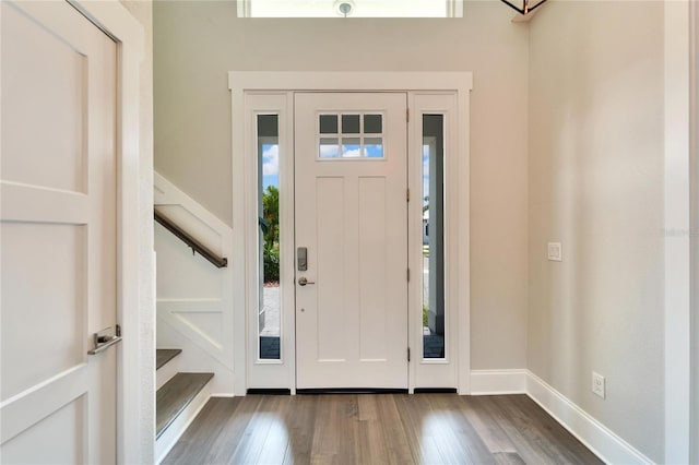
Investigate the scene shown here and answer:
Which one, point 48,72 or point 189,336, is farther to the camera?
point 189,336

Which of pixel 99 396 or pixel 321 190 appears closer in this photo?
pixel 99 396

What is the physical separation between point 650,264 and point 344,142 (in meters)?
1.91

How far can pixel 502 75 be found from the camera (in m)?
2.45

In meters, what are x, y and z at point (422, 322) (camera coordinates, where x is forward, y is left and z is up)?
(2.44, -0.55, -0.69)

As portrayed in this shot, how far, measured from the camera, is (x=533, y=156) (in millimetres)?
2383

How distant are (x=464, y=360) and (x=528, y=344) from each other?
0.51 m

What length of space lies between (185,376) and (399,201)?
205 cm

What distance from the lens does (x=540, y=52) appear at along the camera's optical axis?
7.58 feet

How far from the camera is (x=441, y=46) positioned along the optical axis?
7.97ft

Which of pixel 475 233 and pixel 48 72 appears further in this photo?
pixel 475 233

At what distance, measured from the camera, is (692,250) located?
129 cm

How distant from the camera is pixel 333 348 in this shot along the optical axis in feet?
7.98

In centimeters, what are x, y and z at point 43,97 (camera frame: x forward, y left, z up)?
(100, 95, 42)

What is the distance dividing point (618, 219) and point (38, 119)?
2.46m

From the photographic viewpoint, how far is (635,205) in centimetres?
156

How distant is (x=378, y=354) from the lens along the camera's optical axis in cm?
244

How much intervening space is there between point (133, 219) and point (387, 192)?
5.38 feet

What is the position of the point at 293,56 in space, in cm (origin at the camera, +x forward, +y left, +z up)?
(241, 42, 132)

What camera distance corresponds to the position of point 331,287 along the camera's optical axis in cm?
244

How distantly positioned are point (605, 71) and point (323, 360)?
253cm
